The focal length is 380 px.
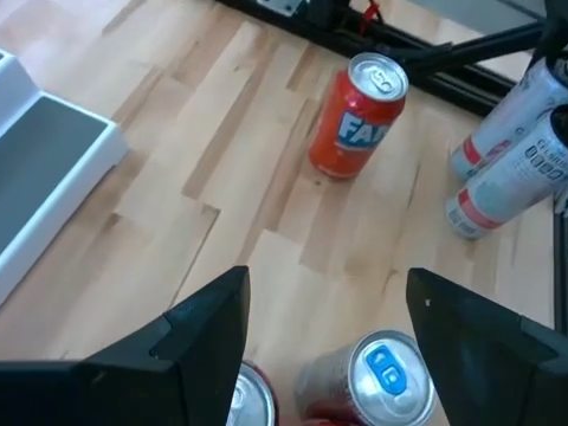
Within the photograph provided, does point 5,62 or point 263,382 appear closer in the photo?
point 263,382

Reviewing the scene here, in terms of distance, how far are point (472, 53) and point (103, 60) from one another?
0.424 metres

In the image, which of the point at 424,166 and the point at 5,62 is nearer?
the point at 5,62

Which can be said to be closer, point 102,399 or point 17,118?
point 102,399

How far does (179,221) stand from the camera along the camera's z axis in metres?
0.360

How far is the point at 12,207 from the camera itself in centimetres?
29.7

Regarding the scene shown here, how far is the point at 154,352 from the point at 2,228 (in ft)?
0.971

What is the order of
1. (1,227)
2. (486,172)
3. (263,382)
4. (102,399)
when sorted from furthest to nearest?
(486,172) > (1,227) > (263,382) > (102,399)

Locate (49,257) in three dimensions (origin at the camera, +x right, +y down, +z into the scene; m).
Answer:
(-0.196, 0.037, 0.323)

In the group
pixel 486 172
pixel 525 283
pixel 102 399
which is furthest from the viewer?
pixel 525 283

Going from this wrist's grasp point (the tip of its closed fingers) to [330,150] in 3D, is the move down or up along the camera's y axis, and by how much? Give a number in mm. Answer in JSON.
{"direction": "up", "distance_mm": 81}

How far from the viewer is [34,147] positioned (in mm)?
322

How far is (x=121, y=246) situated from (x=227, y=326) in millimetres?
288

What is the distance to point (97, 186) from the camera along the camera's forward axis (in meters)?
0.360

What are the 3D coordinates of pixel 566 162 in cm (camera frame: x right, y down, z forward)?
(21.9, -3.9, 28.9)

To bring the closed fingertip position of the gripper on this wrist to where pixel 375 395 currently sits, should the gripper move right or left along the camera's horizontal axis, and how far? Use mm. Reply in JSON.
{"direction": "right", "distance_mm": 35}

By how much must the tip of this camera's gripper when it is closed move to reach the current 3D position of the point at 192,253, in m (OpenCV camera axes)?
(-0.096, 0.017, 0.239)

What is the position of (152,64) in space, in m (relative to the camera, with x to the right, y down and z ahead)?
(-0.149, -0.168, 0.438)

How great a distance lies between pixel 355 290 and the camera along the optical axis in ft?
1.189

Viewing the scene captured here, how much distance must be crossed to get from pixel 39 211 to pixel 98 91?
0.542ft

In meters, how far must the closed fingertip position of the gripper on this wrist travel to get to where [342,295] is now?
0.259

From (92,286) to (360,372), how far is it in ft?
0.760

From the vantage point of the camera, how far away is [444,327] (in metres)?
0.083

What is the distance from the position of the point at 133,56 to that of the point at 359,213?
1.013 feet

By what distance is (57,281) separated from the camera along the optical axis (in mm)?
316

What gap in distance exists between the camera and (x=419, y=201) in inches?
16.68

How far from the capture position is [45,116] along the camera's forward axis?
337 millimetres
